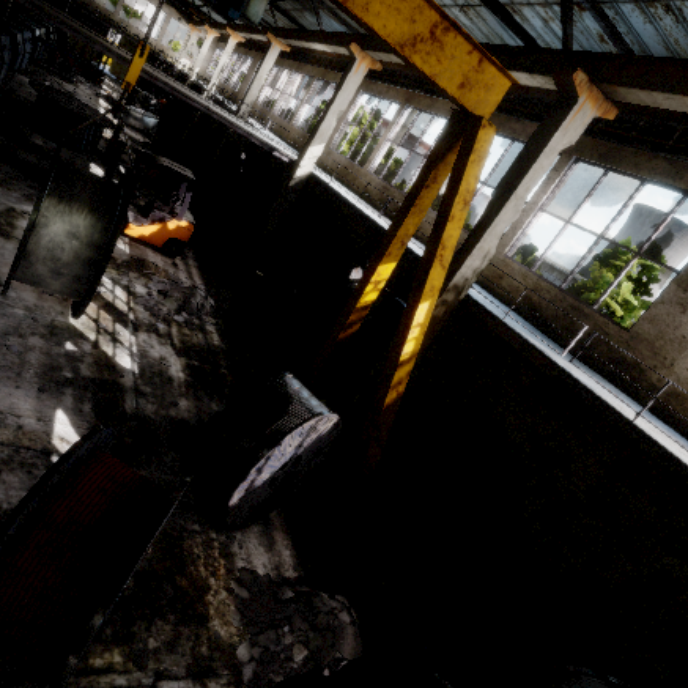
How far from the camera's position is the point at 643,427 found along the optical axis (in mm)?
6751

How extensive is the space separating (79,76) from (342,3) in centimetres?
3625

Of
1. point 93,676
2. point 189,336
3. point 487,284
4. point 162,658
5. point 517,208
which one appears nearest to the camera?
point 93,676

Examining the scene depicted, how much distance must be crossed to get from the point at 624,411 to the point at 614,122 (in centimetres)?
719

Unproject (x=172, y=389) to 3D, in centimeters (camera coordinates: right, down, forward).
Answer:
(-311, 81, 889)

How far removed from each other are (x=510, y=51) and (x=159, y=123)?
104ft

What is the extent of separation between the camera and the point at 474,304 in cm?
944

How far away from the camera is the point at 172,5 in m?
46.3

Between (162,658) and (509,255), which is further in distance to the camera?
(509,255)

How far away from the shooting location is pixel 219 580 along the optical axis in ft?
20.0

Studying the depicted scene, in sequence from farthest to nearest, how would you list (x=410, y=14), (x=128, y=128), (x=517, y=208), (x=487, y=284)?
(x=128, y=128) > (x=487, y=284) > (x=517, y=208) > (x=410, y=14)

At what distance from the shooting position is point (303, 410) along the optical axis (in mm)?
6438

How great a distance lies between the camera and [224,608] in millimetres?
5793

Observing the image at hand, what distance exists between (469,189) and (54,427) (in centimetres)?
677

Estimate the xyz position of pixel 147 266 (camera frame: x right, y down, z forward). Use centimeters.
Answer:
(-521, -204, 1294)

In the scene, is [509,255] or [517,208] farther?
[509,255]

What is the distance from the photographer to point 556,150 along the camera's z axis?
8463mm

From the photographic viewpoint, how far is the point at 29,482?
5669 millimetres

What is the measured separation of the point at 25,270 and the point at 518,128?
40.1 ft

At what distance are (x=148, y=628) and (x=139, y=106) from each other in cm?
3467

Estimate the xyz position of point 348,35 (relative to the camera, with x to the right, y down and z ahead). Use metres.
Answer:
(0.10, -9.91, 16.08)

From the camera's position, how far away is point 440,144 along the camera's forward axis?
8007mm

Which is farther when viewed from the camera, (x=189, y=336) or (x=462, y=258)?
(x=189, y=336)
